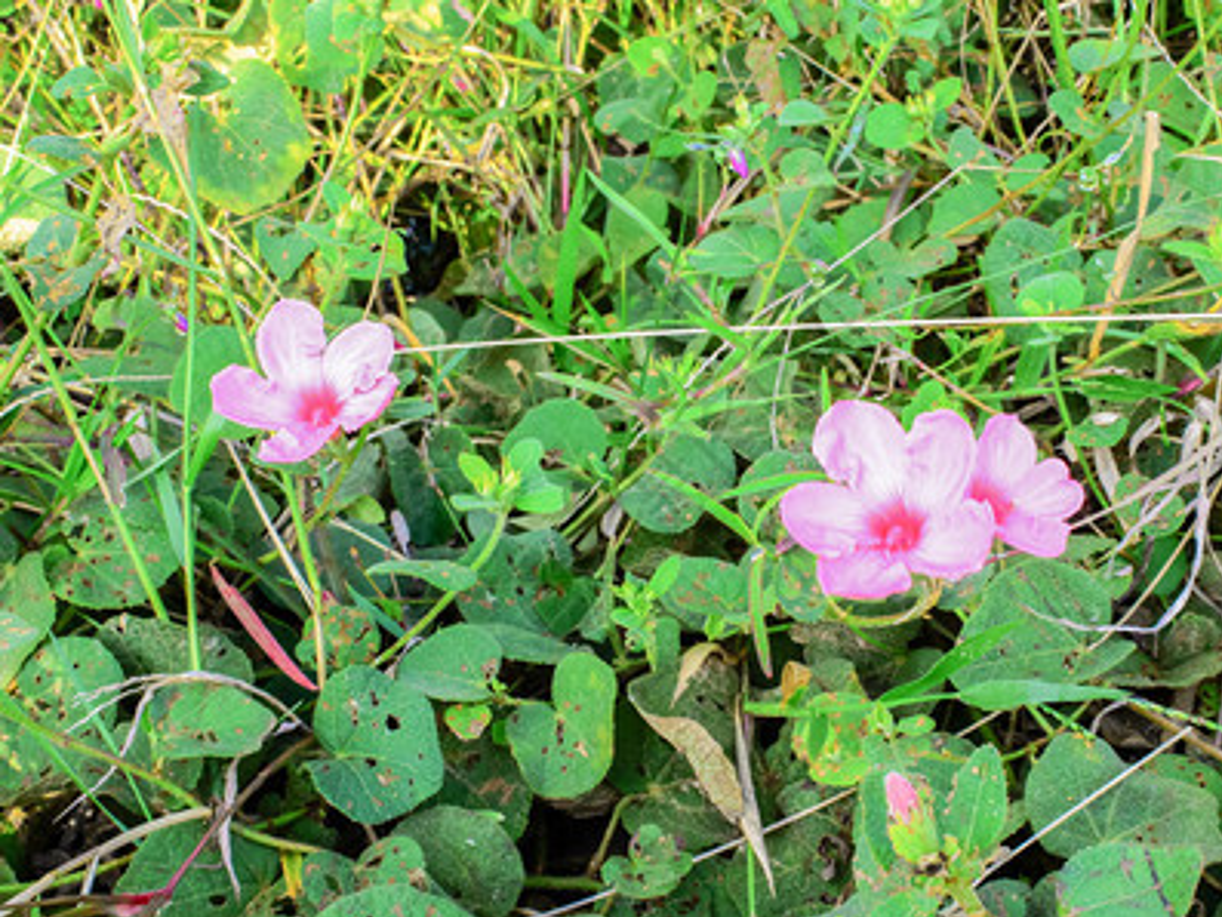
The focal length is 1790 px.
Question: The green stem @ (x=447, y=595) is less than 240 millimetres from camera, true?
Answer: No.

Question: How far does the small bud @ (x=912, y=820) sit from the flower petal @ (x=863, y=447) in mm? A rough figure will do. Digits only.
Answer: 95

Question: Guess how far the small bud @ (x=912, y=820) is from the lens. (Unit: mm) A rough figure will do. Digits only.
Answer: 427

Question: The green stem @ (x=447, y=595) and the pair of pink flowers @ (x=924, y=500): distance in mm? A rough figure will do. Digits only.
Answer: 145

